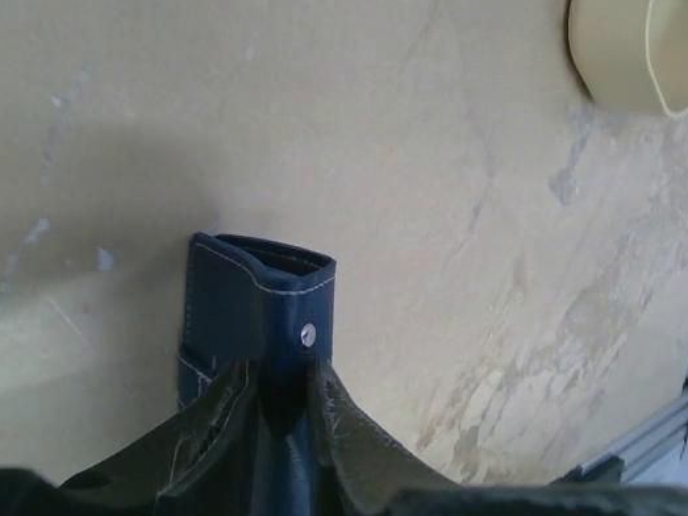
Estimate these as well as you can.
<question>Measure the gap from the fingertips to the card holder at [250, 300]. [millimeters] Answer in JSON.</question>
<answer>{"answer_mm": 21}</answer>
